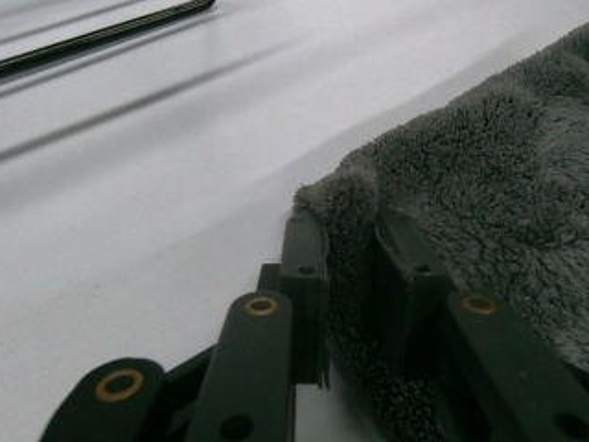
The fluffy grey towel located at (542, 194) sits 10 centimetres from the camera.
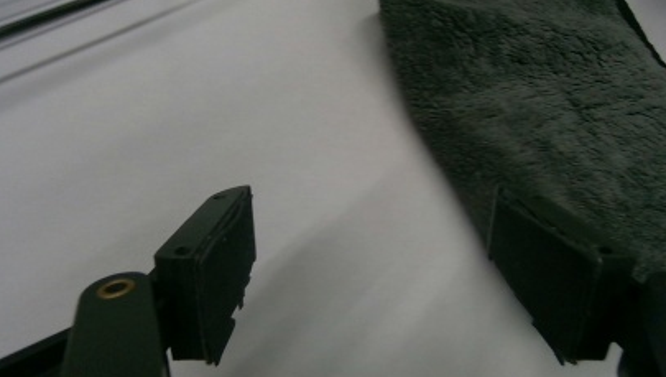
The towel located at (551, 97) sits 17 centimetres from the camera.
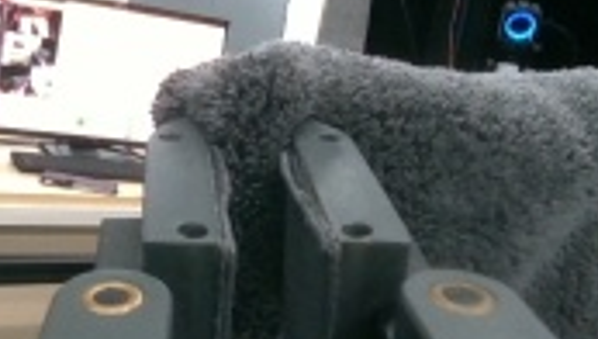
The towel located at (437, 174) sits 14 centimetres from the camera.
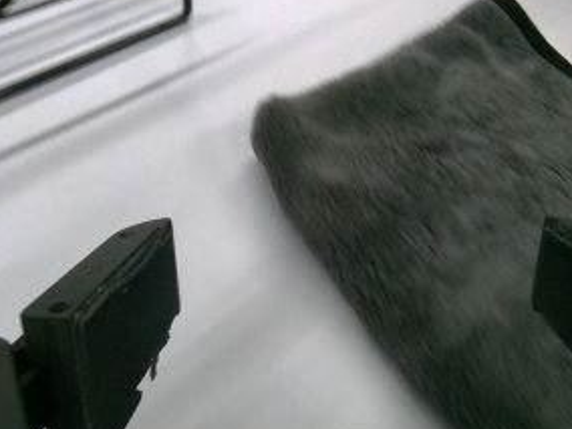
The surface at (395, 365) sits 14 centimetres from the camera.
